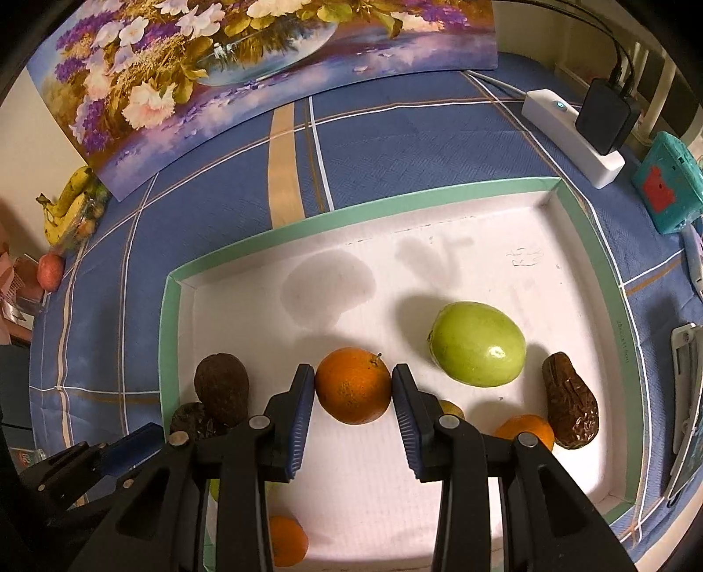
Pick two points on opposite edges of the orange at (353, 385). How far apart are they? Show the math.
Physical size ≈ 3.6 cm
Opposite edges: (353, 347), (353, 424)
Apparent size = 424 − 347 = 77 px
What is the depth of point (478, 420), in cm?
12.4
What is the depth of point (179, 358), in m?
0.161
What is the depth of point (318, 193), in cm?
18.4
